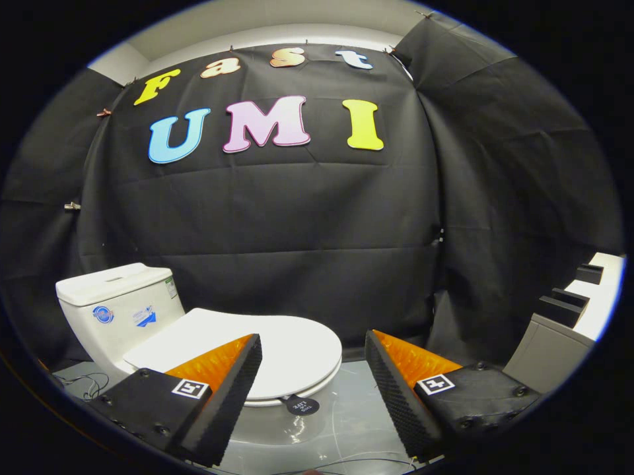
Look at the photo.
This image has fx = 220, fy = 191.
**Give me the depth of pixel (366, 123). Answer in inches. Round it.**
32 in

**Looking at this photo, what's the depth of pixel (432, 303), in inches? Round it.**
35 in

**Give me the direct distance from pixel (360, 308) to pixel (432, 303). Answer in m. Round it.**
0.37 m

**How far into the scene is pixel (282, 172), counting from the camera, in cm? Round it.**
79 cm

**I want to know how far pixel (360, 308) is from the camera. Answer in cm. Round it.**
84 cm

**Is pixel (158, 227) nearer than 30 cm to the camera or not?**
no

